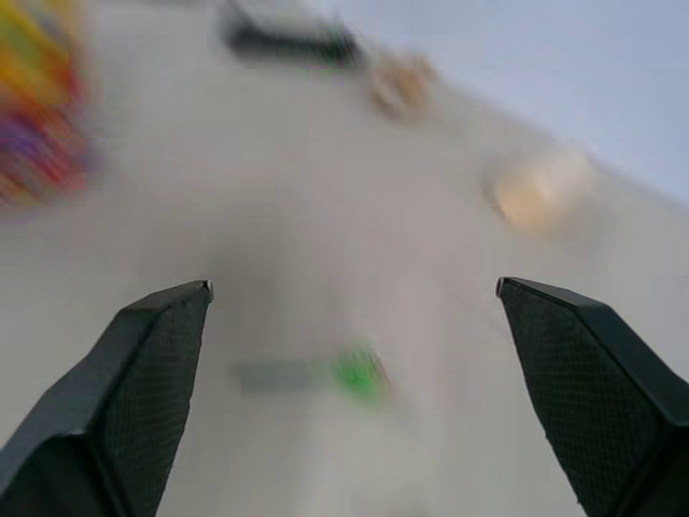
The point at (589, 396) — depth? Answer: 70 millimeters
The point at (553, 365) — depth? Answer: 80 millimeters
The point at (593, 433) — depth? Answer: 69 millimeters
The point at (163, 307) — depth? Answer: 77 millimeters
